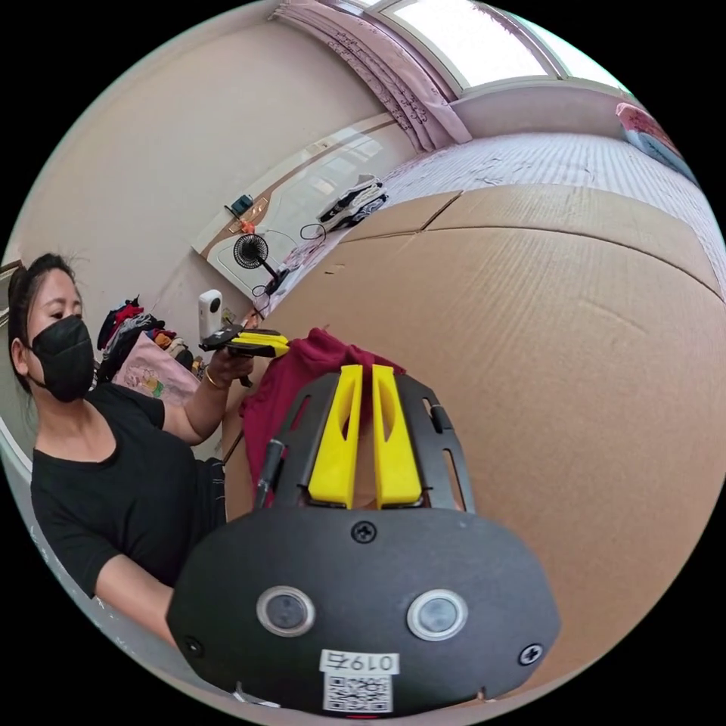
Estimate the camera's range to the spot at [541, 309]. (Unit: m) 0.225 meters
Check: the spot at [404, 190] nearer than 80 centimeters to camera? no
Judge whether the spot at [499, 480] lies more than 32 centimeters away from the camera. no
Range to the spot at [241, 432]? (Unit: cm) 52.5 centimeters
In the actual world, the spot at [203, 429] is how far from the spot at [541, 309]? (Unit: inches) 36.3 inches
